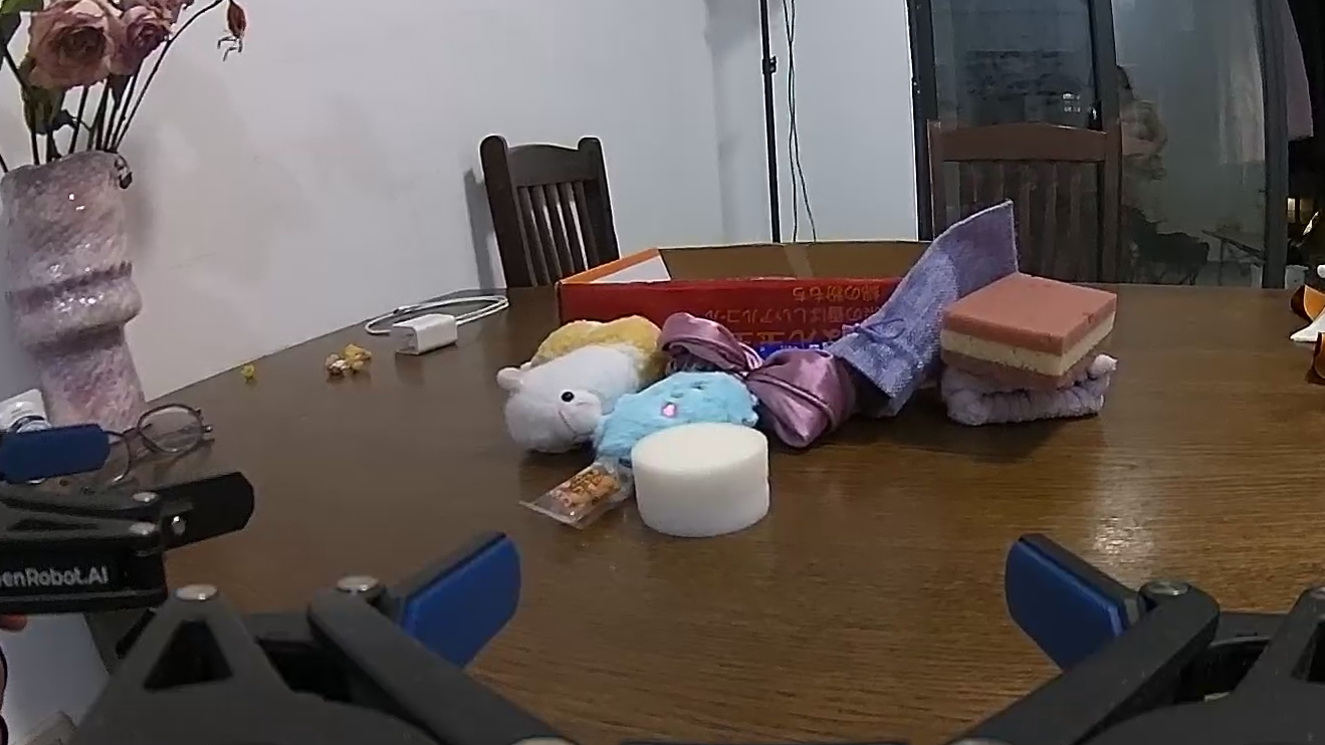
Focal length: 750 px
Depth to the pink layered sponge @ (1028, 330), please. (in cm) Roughly 35.5 centimeters.
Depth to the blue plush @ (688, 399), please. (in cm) Roughly 36.2 centimeters.
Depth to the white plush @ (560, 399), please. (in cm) Roughly 38.4 centimeters.
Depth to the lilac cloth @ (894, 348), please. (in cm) Roughly 39.2 centimeters.
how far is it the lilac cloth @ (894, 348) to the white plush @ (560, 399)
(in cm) It's about 17.8 centimeters.
